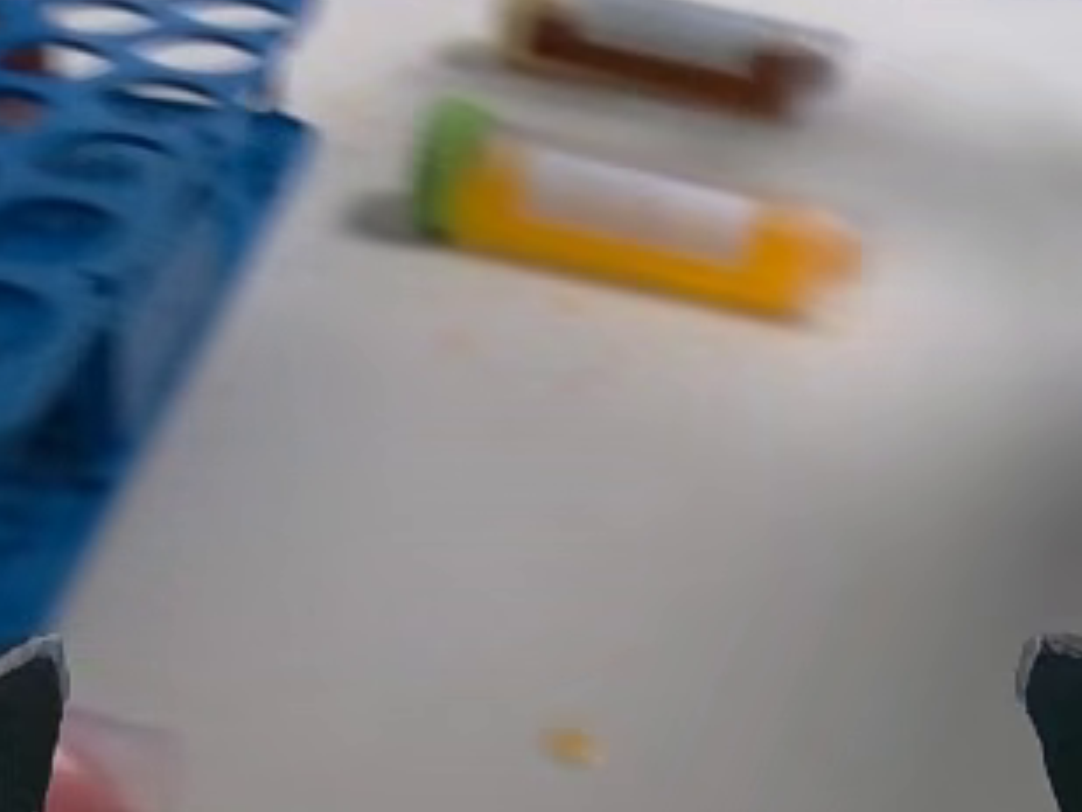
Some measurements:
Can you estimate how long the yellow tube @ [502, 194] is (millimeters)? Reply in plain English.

Measured along its longest side, the yellow tube @ [502, 194] is about 105mm.

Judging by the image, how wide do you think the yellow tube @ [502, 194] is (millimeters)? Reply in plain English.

To grasp the yellow tube @ [502, 194], the gripper must open about 27mm.

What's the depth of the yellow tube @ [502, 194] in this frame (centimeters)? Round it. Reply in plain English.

The distance from the camera to the yellow tube @ [502, 194] is 35cm.

